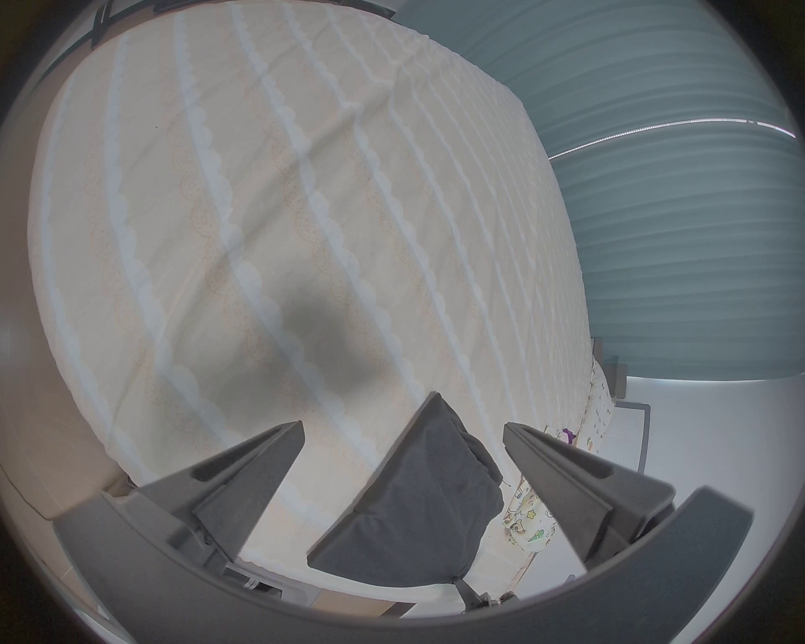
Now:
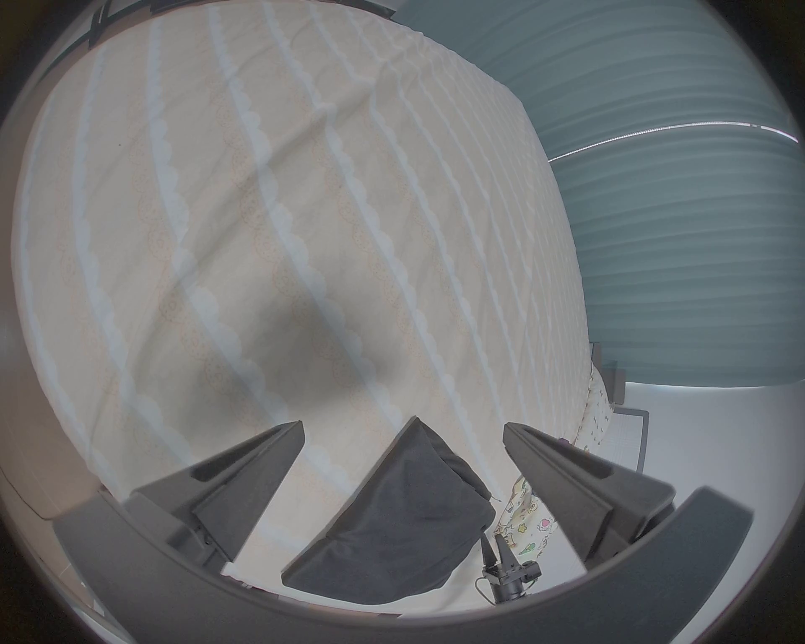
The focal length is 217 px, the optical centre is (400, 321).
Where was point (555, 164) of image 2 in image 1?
[554, 162]
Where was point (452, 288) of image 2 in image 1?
[466, 275]
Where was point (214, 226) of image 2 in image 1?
[258, 207]
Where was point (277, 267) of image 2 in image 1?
[317, 247]
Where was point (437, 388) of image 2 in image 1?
[455, 367]
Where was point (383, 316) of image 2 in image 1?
[408, 296]
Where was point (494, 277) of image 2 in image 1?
[501, 267]
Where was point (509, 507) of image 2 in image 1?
[518, 493]
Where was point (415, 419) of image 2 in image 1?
[436, 394]
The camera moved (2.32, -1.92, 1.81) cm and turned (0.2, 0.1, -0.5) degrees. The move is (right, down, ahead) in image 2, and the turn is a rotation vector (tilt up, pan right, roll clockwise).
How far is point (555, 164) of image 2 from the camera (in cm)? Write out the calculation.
In image 1: (554, 162)
Lens distortion: too large to triangulate
Depth by eye ≈ 92.1 cm
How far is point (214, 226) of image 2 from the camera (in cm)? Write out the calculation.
In image 1: (258, 207)
Lens distortion: too large to triangulate
Depth by eye ≈ 11.1 cm
